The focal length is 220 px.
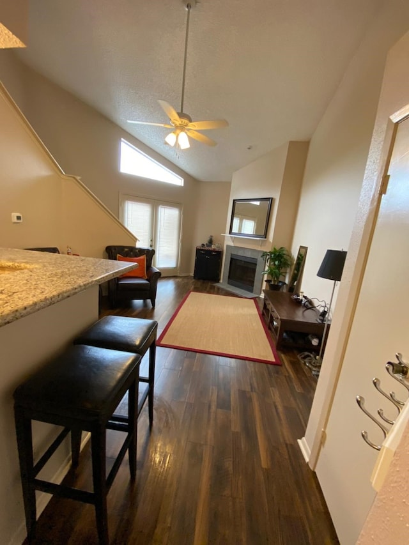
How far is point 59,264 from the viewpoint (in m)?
1.11

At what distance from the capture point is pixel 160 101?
6.59ft

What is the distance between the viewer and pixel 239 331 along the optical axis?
10.4 feet

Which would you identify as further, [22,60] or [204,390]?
[22,60]

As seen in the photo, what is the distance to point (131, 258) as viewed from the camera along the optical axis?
4.04 metres

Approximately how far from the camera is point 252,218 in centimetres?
520

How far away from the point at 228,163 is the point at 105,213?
123 inches

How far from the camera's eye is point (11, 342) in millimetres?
822

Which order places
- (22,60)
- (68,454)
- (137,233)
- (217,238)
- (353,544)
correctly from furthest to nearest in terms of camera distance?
(217,238)
(137,233)
(22,60)
(68,454)
(353,544)

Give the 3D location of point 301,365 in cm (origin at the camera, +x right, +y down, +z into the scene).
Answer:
(113, 108, 250)

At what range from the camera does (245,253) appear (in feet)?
17.8

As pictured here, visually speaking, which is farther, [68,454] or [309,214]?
[309,214]

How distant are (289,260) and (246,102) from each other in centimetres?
286

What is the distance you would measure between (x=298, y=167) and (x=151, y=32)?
318cm

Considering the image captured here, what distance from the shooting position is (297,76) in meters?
2.71

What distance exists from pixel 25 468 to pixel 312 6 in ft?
12.2

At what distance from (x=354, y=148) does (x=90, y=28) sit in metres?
3.23

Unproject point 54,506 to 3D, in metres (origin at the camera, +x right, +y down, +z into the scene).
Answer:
(-0.74, 1.16, 1.06)

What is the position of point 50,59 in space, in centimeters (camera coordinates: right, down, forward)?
(-208, -288, 291)

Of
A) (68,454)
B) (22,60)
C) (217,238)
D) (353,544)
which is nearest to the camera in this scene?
(353,544)

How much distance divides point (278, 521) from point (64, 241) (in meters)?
3.93

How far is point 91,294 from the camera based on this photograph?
1.37m

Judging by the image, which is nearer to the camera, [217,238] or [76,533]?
[76,533]
